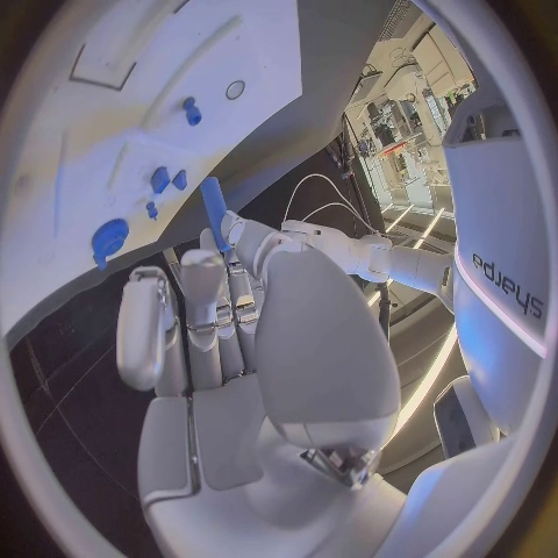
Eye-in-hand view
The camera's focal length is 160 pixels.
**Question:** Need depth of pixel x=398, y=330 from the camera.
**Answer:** It's roughly 286.0 centimetres from the lens.

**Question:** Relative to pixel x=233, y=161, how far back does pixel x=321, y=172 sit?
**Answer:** About 34.2 centimetres.

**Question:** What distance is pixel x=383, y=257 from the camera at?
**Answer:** It's roughly 38.9 centimetres from the lens.

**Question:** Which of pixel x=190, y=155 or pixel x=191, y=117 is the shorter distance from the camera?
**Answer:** Pixel x=191, y=117 is nearer.

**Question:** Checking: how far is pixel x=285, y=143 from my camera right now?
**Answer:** Estimated at 33.1 centimetres.

